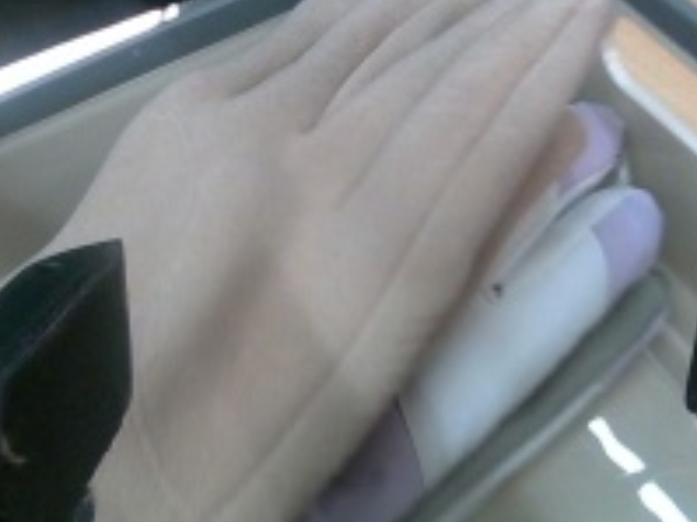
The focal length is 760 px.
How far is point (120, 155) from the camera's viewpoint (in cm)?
17.1

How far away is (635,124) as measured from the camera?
0.228 metres

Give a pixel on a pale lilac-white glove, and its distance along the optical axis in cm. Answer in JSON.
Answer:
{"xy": [548, 299], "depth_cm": 18.3}

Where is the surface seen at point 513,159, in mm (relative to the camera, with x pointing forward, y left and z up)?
(151, -32, 20)

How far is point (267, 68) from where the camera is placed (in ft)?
0.597

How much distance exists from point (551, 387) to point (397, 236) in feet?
0.262

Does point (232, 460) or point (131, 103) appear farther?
point (131, 103)

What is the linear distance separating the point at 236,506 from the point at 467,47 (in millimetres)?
103

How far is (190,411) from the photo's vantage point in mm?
140

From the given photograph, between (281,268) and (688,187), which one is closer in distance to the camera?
(281,268)

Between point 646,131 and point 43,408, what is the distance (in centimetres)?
19.9

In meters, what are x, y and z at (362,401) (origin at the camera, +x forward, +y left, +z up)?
(0.142, -0.003, -0.026)

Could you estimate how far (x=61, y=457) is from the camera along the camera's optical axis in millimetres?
76

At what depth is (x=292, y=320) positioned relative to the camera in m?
0.146

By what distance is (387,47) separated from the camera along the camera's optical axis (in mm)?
177

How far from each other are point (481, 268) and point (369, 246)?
45 mm

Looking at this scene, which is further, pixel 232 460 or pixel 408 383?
pixel 408 383

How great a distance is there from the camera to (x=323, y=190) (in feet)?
0.511
